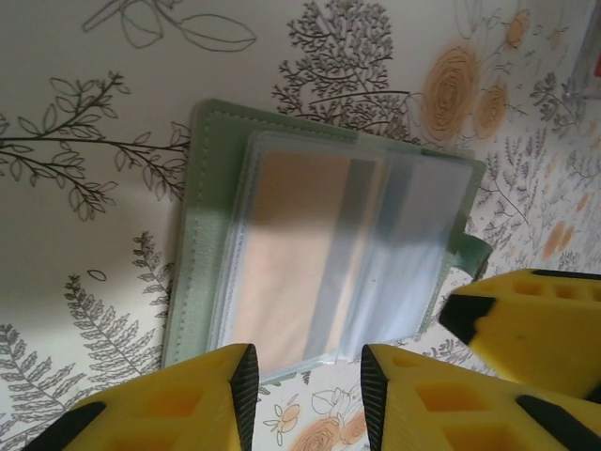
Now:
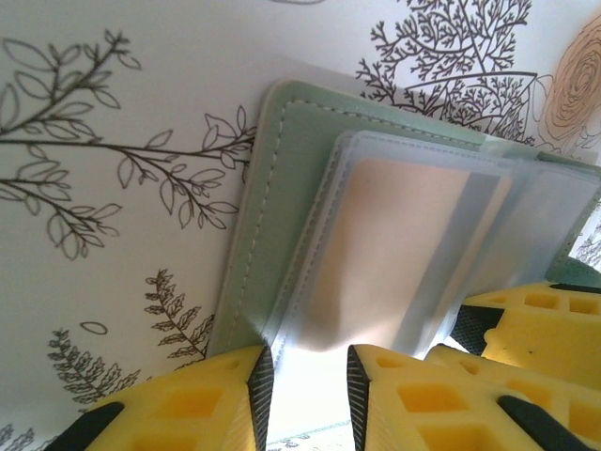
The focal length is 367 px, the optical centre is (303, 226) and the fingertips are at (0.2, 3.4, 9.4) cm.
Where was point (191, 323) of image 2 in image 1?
[166, 276]
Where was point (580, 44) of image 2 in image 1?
[439, 71]
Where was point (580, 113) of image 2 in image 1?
[453, 120]
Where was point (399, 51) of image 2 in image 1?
[301, 78]
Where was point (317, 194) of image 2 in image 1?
[241, 176]
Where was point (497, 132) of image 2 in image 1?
[387, 133]
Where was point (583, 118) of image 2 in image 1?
[456, 124]
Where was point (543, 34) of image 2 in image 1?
[407, 65]
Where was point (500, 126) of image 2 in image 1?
[388, 129]
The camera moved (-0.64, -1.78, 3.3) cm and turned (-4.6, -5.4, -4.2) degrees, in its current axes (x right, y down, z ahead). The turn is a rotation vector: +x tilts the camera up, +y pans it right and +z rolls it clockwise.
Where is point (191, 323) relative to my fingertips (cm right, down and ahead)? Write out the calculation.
Same point in image 1: (166, 276)
Lens distortion: small
Corrected for the turn = (166, 276) rotated by (4.6, 5.4, 4.2) degrees = (203, 237)
Shift in y = 237 - 323 = -86 px
Pixels from centre = 237 - 226 = 11 px
Depth = (focal length * move down - pixels from centre * move ahead) / shift = (367 * (-1.78) - 11 * 3.3) / (-86) = (-653.26 - 36.3) / (-86) = -689.56 / (-86) = 8.0 cm
Right of the camera = (x - centre x) * depth / focal length = (191 - 303) * 8.0 / 367 = -2.4 cm
Down from the camera = (y - centre y) * depth / focal length = (323 - 226) * 8.0 / 367 = 2.1 cm
Offset = (right, down, depth) - fingertips = (-2.4, 2.1, 8.0) - (0.2, 3.4, 9.4) = (-2.6, -1.3, -1.4) cm
Would closing now pinch that exact spot? no
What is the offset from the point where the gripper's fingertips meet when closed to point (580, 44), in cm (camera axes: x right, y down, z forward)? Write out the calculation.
Same point in image 1: (439, 71)
Lens distortion: small
Corrected for the turn = (439, 71) rotated by (4.6, 5.4, 4.2) degrees = (499, 40)
Shift in x = 499 - 580 = -81 px
Pixels from centre = 499 - 303 = 196 px
Depth = (focal length * move right - pixels from centre * move ahead) / shift = (367 * (-0.64) - 196 * 3.3) / (-81) = (-234.88 - 646.8) / (-81) = -881.68 / (-81) = 10.9 cm
Right of the camera = (x - centre x) * depth / focal length = (580 - 303) * 10.9 / 367 = 8.2 cm
Down from the camera = (y - centre y) * depth / focal length = (44 - 226) * 10.9 / 367 = -5.4 cm
Offset = (right, down, depth) - fingertips = (8.2, -5.4, 10.9) - (0.2, 3.4, 9.4) = (8.0, -8.8, 1.5) cm
Would closing now pinch that exact spot? no
